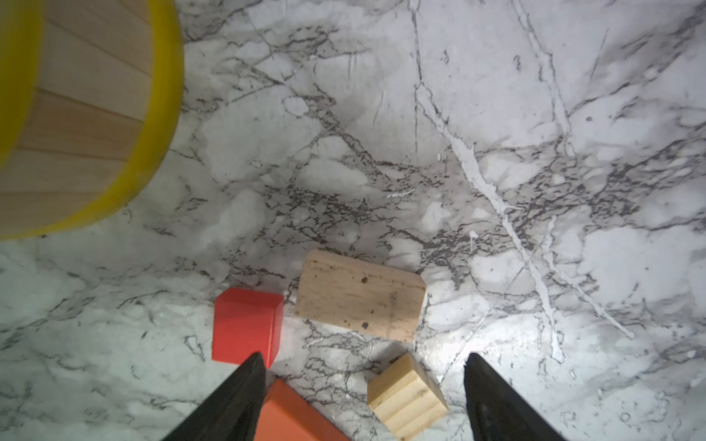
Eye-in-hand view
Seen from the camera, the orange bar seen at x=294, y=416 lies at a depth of 12.9 centimetres.
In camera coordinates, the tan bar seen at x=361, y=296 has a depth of 11.8 centimetres.
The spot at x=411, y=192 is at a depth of 12.5 centimetres.
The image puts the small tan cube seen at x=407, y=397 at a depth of 12.7 centimetres.
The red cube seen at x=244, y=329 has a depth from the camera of 12.0 centimetres.
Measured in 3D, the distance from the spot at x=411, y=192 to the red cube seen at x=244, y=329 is 10.4 centimetres.
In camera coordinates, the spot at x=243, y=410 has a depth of 7.7 centimetres.
